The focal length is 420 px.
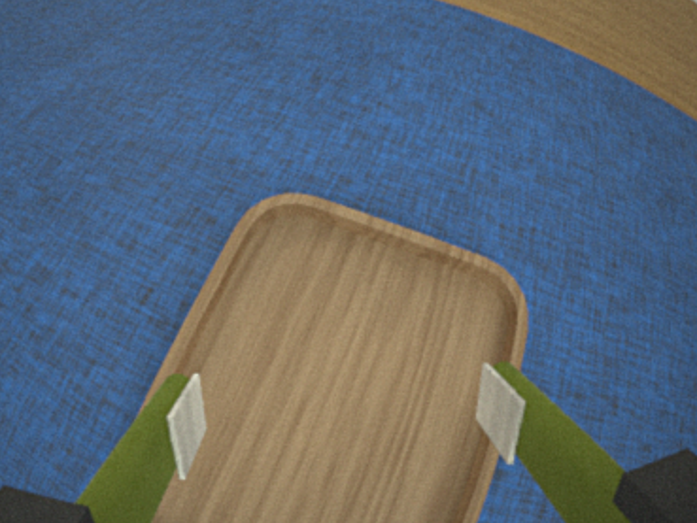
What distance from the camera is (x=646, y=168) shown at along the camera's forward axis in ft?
1.004

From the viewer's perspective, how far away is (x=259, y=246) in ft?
0.761

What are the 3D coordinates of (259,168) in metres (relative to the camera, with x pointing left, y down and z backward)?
(0.057, -0.060, -0.260)

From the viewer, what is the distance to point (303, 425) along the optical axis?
19.1cm

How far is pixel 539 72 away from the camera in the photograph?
0.344 metres

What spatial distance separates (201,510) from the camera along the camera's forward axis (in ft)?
0.546

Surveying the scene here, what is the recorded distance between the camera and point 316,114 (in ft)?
0.939

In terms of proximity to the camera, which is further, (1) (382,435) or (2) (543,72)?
(2) (543,72)

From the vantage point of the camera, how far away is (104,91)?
28.5cm

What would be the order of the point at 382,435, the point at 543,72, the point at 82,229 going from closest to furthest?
the point at 382,435, the point at 82,229, the point at 543,72

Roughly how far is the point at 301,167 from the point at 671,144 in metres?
0.377

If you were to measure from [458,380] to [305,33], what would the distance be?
0.309 metres

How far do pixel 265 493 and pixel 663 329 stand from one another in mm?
278

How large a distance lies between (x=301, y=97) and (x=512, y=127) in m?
0.167

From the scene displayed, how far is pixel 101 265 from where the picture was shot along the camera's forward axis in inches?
8.62

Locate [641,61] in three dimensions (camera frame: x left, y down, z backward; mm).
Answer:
(-1565, -1019, -1645)

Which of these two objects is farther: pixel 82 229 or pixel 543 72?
pixel 543 72
